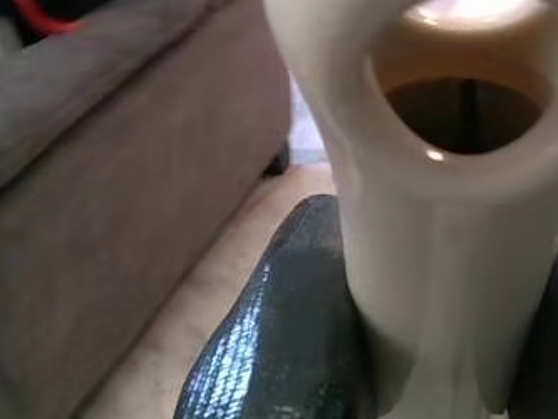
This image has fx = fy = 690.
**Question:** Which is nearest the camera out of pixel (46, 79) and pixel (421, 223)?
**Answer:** pixel (421, 223)

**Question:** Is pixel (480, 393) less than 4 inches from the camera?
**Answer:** yes

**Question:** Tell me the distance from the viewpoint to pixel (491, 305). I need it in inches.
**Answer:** 2.6 inches

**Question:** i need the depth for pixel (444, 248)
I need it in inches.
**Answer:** 2.4 inches

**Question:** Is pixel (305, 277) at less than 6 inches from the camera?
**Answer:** yes

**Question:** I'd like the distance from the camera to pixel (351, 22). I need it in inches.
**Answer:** 2.7 inches

